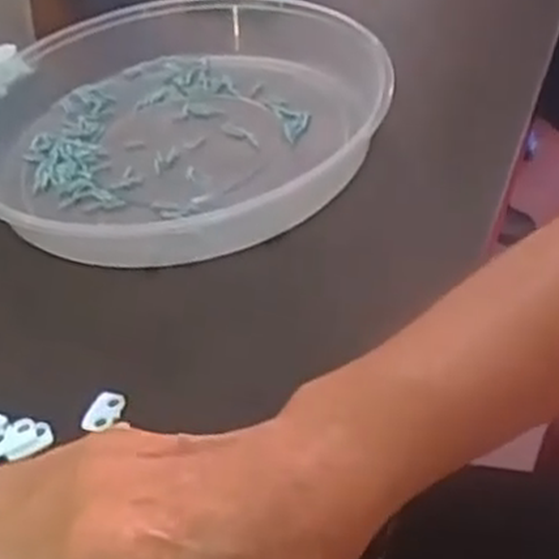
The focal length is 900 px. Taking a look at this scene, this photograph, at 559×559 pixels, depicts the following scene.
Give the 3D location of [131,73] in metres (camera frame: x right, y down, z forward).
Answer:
(-0.096, -0.134, 0.586)

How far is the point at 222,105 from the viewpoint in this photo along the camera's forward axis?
546 mm

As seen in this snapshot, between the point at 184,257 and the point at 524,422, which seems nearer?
the point at 524,422

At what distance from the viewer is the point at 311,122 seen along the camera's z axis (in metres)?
0.517

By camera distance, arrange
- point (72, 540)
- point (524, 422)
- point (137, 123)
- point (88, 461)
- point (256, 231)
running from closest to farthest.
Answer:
point (72, 540)
point (88, 461)
point (524, 422)
point (256, 231)
point (137, 123)

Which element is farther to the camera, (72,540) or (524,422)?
(524,422)

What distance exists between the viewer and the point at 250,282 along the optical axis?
1.470 feet

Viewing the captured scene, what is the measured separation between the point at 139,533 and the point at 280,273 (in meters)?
0.218

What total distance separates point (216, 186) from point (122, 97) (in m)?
0.124

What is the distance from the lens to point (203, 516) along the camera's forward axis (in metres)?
0.250

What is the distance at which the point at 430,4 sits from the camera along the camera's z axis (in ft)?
2.151

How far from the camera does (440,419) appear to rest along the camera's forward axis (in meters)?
0.279

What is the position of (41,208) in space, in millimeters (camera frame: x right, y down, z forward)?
(-126, -38, 487)

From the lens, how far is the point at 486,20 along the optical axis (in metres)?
0.653

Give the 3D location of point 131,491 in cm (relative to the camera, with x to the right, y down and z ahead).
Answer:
(-4.0, 5.7, 25.4)

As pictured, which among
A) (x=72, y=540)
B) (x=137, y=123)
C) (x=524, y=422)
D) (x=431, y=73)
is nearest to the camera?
(x=72, y=540)

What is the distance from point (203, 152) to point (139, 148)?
4.0 cm

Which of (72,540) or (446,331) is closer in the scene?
(72,540)

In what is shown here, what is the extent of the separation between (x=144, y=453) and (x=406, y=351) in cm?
9.0

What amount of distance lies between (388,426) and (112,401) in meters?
0.148

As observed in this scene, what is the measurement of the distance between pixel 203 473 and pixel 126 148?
0.297 m

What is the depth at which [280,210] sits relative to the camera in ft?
1.423

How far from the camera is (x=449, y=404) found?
28.0 centimetres
